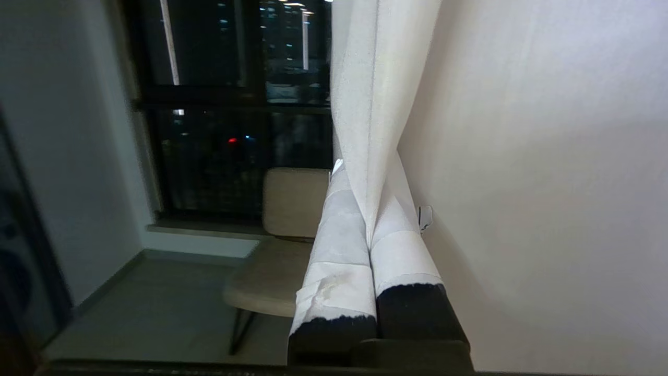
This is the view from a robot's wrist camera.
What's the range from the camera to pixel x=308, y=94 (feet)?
Close to 6.0 ft.
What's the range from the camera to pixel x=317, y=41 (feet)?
Close to 5.6 ft.
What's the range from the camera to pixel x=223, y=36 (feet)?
Close to 5.8 ft.
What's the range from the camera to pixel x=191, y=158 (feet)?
Close to 6.8 ft.
